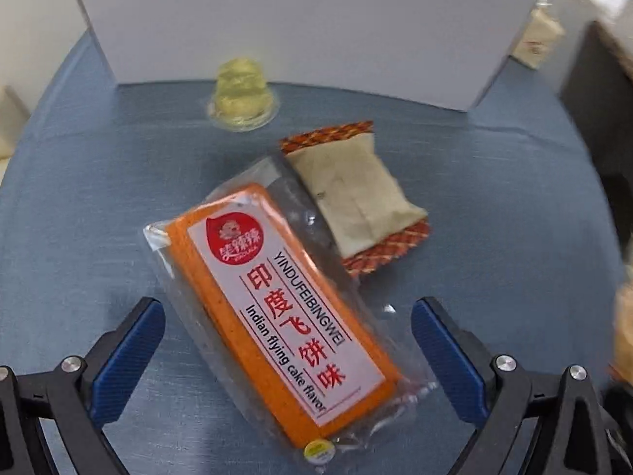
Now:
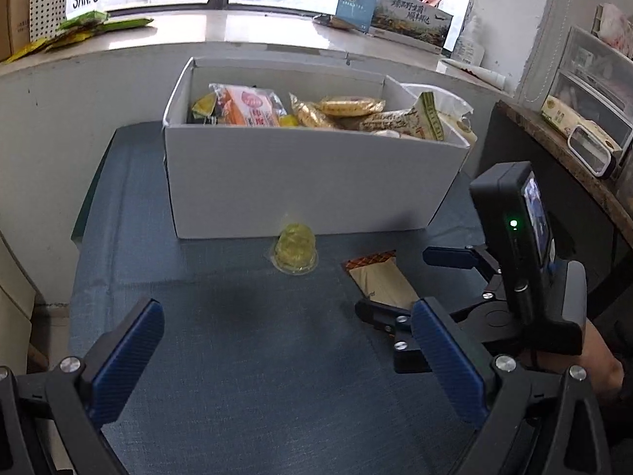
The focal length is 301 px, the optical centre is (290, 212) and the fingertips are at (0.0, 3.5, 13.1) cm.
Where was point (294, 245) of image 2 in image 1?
[234, 92]
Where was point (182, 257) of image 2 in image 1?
[111, 104]
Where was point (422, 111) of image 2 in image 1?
out of view
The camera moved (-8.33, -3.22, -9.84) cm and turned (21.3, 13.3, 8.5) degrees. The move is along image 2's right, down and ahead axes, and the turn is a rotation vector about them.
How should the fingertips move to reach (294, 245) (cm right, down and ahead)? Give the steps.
Same point in image 1: (234, 92)
Lens distortion: small
With the camera's turn undone = (234, 92) rotated by (-21.3, -13.3, -8.5) degrees = (154, 220)
Shift in x = 154 - 294 = -140 px
Pixels from centre = 154 - 290 = -136 px
Depth = (focal length × move right - pixels from centre × move ahead) / shift = (301 × (-8.33) - (-136) × (-9.84)) / (-140) = (-2507.33 - 1338.24) / (-140) = -3845.57 / (-140) = 27.5 cm
Right of the camera = (x - centre x) × depth / focal length = (294 - 290) × 27.5 / 301 = 0.4 cm
Down from the camera = (y - centre y) × depth / focal length = (245 - 212) × 27.5 / 301 = 3.0 cm
From the fingertips = (right, down, depth) - fingertips = (0.4, 3.0, 27.5) - (0.0, 3.5, 13.1) = (0.4, -0.5, 14.4) cm
Between the fingers? no
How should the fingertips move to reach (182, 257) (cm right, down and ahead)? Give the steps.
Same point in image 1: (111, 104)
Lens distortion: too large to triangulate
Depth by eye ≈ 26.1 cm
Right of the camera ≈ -9.9 cm
Down from the camera ≈ 4.1 cm
From the fingertips = (right, down, depth) - fingertips = (-9.9, 4.1, 26.1) - (0.0, 3.5, 13.1) = (-9.9, 0.6, 13.0) cm
Between the fingers? no
